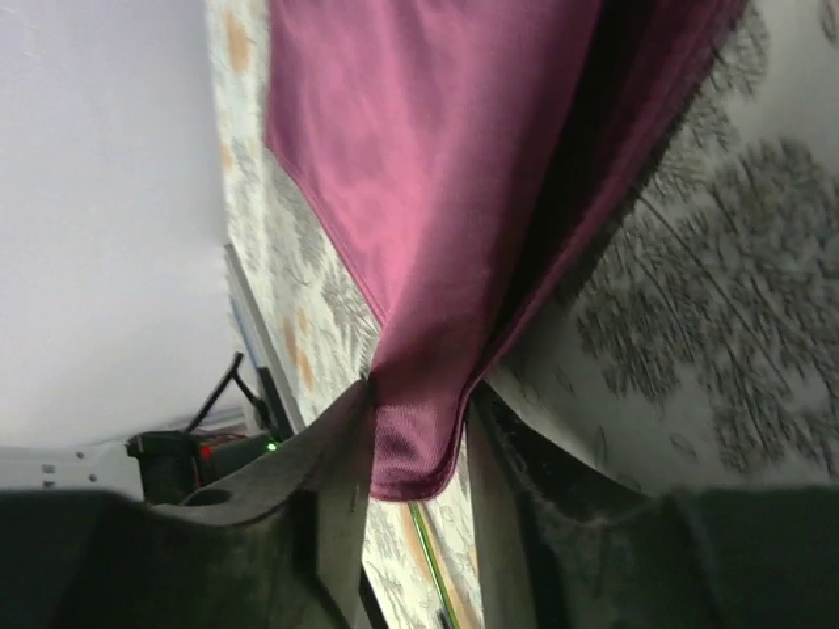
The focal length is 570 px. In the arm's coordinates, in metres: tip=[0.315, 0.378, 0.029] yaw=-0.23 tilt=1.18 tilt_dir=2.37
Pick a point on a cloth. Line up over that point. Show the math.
Cloth: at (434, 105)
Going straight down, the gripper lands at: (419, 390)
Gap right in the image: about -0.023 m, ignoring height (the point only appears right of the landing spot because of the viewpoint)
Gap up in the image: about 0.069 m
Image right, in the arm's axes = (cos(yaw), sin(yaw)) = (cos(-0.23), sin(-0.23)) = (0.974, -0.228)
Image up, in the arm's axes = (-sin(yaw), cos(yaw)) = (0.228, 0.974)
Move = gap right * image right + gap up * image up = -0.023 * (0.974, -0.228) + 0.069 * (0.228, 0.974) = (-0.007, 0.072) m
New position = tip + move = (0.315, 0.378) + (-0.007, 0.072) = (0.308, 0.450) m
Length of the move = sqrt((-0.007)^2 + 0.072^2) = 0.072 m
Lined up before the move (within 0.02 m)? 0.072 >= 0.02, so no
